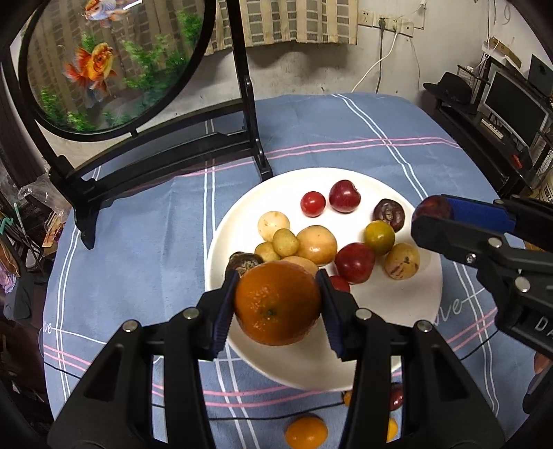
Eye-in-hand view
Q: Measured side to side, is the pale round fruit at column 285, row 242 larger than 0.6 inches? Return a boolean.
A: True
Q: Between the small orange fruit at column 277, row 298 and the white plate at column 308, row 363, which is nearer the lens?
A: The small orange fruit.
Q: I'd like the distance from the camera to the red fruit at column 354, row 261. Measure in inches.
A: 7.5 inches.
